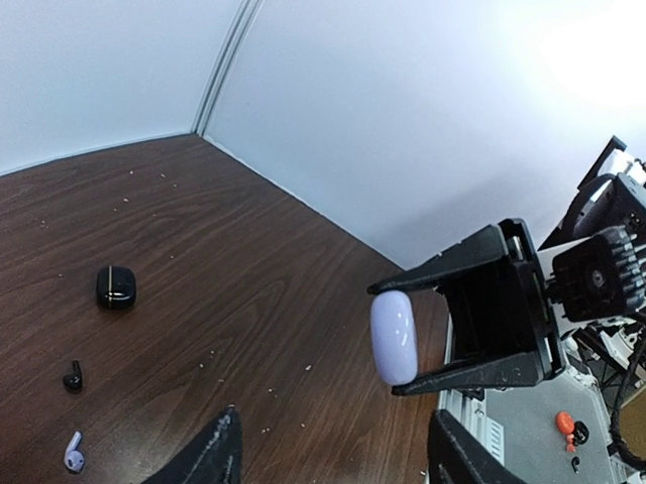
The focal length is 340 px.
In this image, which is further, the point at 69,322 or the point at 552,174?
the point at 552,174

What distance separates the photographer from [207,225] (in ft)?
1.63

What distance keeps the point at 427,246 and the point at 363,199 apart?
17.2 cm

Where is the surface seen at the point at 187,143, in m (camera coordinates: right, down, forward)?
(-0.318, -0.239, 0.678)

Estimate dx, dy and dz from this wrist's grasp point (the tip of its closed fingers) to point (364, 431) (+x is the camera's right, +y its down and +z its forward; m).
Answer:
(0.036, 0.145, 0.248)

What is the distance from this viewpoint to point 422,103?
2.021 ft

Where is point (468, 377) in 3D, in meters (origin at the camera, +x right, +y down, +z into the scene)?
(0.069, 0.063, 0.153)

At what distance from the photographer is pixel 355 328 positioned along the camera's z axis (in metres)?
0.47

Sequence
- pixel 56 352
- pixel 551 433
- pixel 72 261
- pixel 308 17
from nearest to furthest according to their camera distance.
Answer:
pixel 56 352, pixel 72 261, pixel 551 433, pixel 308 17

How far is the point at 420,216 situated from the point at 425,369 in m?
0.34

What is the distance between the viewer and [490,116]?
57.9cm

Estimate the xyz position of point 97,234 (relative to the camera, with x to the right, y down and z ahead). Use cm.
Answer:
(-30.2, -2.3, 36.7)

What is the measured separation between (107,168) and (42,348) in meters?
0.36

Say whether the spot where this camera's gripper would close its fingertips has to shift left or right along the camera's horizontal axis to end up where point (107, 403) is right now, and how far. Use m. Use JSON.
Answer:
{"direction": "left", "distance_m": 0.196}

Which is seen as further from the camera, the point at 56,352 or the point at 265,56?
the point at 265,56

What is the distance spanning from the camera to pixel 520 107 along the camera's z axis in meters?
0.55

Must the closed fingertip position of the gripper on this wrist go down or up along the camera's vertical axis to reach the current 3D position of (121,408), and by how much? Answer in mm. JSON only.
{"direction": "down", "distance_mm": 83}

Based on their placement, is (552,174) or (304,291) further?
(552,174)

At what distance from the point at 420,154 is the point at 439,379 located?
579 millimetres

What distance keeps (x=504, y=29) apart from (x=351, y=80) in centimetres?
33.2

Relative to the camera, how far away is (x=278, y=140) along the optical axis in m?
0.74

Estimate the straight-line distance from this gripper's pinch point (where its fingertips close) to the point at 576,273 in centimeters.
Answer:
12.2

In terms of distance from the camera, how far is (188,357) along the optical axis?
1.030 feet

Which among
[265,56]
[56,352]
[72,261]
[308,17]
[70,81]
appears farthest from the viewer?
[265,56]

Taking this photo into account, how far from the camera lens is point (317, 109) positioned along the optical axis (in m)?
0.69

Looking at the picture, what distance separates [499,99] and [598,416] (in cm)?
76.9

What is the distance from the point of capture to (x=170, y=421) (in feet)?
0.82
